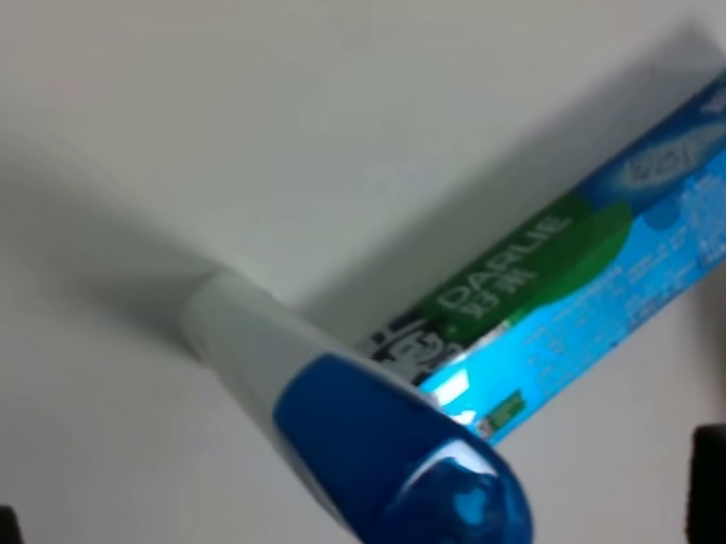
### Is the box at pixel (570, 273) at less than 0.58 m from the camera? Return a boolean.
True

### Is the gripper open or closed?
The gripper looks open, with its dark tips far apart at the edges.

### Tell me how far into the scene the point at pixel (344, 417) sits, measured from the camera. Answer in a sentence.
From the lens, the point at pixel (344, 417) is about 0.179 m away.

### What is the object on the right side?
A Darlie toothpaste box

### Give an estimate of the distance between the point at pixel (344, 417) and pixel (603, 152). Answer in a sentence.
The segment joining the point at pixel (344, 417) and pixel (603, 152) has a length of 0.235 m.

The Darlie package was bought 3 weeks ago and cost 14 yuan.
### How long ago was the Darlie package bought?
3 weeks ago

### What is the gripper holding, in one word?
Nothing

